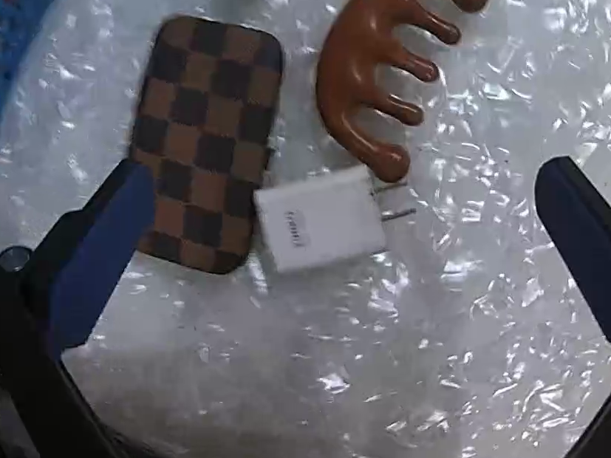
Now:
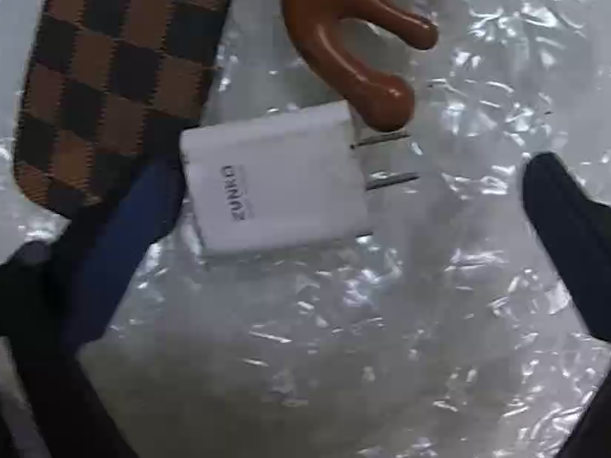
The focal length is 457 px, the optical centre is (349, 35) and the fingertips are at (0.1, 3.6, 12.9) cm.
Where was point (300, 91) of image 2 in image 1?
[330, 158]
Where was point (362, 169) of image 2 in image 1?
[378, 209]
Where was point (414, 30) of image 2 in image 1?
[406, 113]
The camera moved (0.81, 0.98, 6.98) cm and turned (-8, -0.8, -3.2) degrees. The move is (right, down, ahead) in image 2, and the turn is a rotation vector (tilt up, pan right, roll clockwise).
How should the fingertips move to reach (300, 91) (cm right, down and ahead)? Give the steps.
Same point in image 1: (330, 158)
Lens distortion: small
Corrected for the turn = (330, 158) rotated by (8, 0.8, 3.2) degrees = (332, 91)
Shift in x = 332 - 300 = 32 px
Pixels from centre = 332 - 349 = -17 px
Depth = (focal length × move right - pixels from centre × move ahead) / shift = (457 × 0.81 - (-17) × 6.98) / 32 = (370.17 - (-118.66)) / 32 = 488.83 / 32 = 15.3 cm
Right of the camera = (x - centre x) × depth / focal length = (300 - 349) × 15.3 / 457 = -1.6 cm
Down from the camera = (y - centre y) × depth / focal length = (91 - 35) × 15.3 / 457 = 1.9 cm
Offset = (right, down, depth) - fingertips = (-1.6, 1.9, 15.3) - (0.1, 3.6, 12.9) = (-1.7, -1.7, 2.4) cm
Would the fingertips close on that exact spot? no
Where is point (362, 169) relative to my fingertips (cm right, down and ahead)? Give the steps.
Same point in image 1: (378, 209)
Lens distortion: too large to triangulate
Depth ≈ 12.2 cm
Right of the camera = (x - centre x) × depth / focal length = (362 - 349) × 12.2 / 457 = 0.3 cm
Down from the camera = (y - centre y) × depth / focal length = (169 - 35) × 12.2 / 457 = 3.6 cm
Offset = (right, down, depth) - fingertips = (0.3, 3.6, 12.2) - (0.1, 3.6, 12.9) = (0.2, 0.0, -0.7) cm
Would the fingertips close on that exact spot? yes
